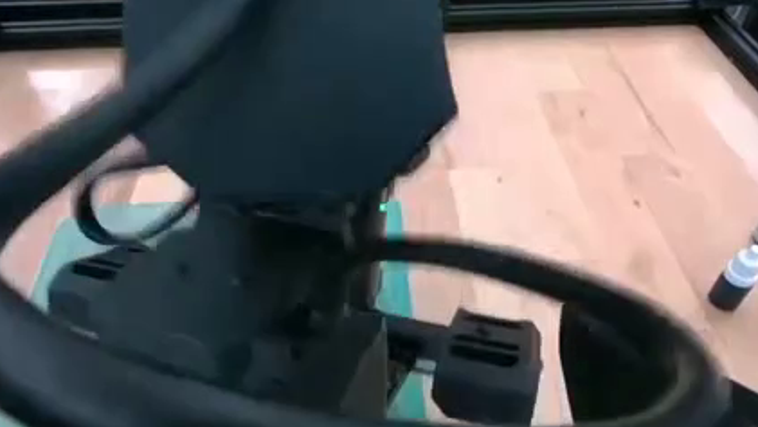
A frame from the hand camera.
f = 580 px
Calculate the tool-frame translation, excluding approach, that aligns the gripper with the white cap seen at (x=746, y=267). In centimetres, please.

18.1 to the right, 8.7 down

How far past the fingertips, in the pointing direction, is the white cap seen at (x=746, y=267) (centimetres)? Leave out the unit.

21.4

